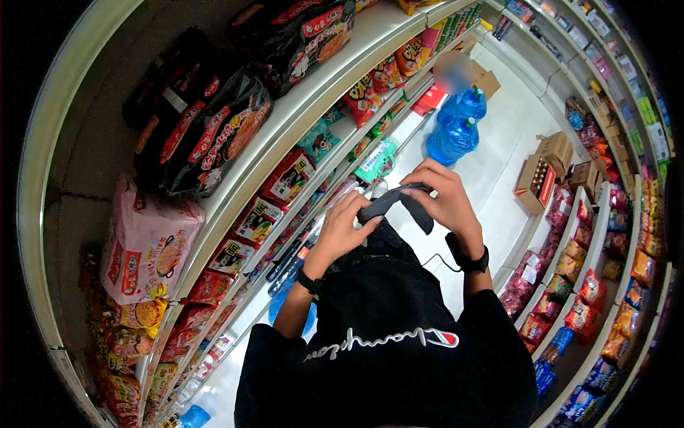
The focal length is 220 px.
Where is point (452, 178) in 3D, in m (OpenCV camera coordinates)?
(0.154, -0.049, 0.289)

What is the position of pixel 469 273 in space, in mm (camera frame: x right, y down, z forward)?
(217, 108, 330)

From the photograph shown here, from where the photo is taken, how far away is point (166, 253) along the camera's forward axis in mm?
250

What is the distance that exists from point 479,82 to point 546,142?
72.3cm

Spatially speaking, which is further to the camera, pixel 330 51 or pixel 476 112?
pixel 476 112

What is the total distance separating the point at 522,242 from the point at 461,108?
94.2 centimetres

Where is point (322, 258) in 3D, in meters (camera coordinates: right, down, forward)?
(-0.042, 0.082, 0.382)

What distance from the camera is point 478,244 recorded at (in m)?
0.307

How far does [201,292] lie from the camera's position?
55.2 centimetres

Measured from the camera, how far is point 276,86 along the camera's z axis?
297 millimetres

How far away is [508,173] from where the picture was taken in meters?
1.222

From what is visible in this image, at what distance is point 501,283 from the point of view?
1.074 metres

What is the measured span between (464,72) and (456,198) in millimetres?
1300

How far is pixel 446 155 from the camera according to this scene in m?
1.119

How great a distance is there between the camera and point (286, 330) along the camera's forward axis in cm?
37.4

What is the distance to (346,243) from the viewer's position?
384 mm

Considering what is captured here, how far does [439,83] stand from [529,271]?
4.177 feet

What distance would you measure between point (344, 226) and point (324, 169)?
348mm

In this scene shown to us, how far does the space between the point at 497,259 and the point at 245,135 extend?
67.77 inches
